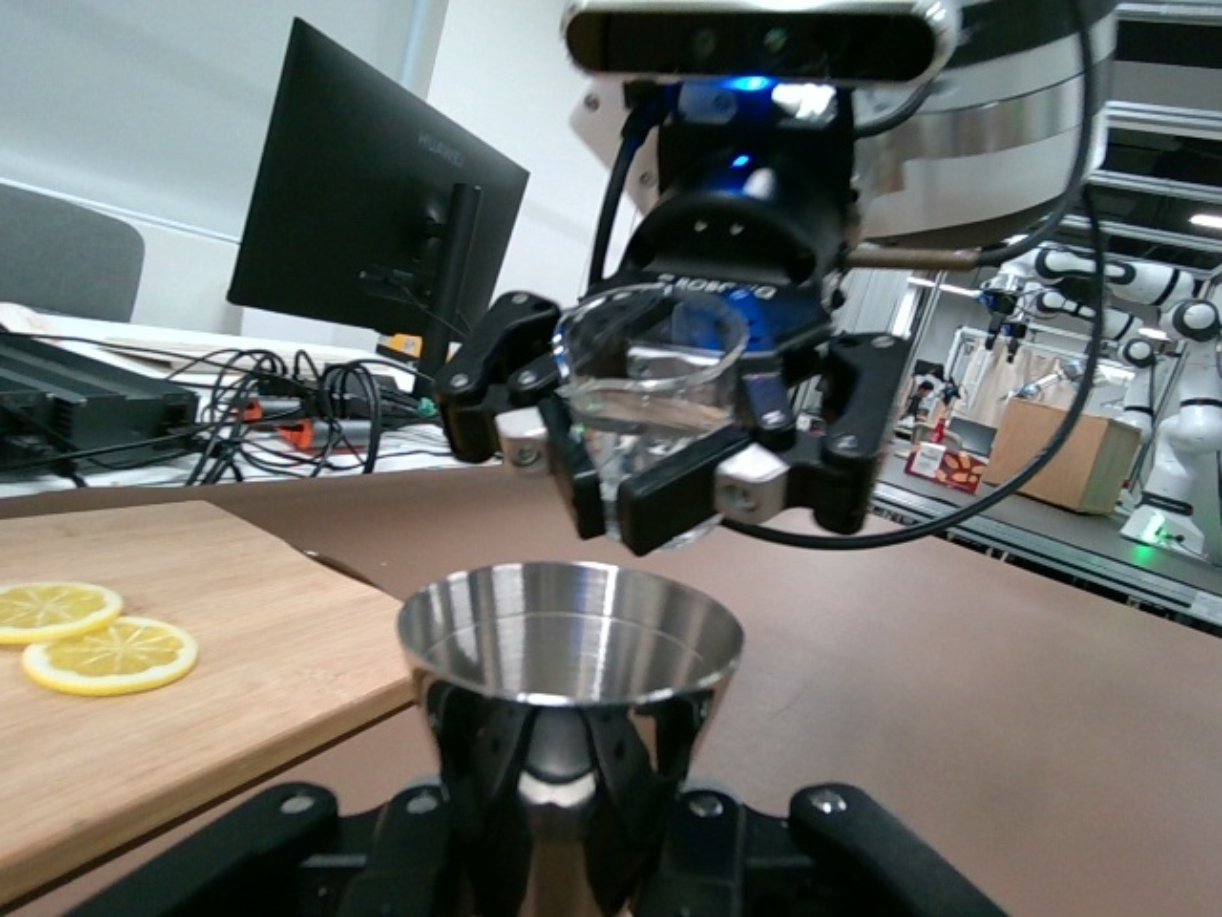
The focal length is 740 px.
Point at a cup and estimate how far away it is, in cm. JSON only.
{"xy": [646, 354], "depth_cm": 21.7}
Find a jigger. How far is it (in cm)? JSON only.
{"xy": [569, 679], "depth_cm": 12.4}
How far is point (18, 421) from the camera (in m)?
0.495
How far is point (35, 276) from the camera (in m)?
1.640
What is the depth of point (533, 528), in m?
0.686
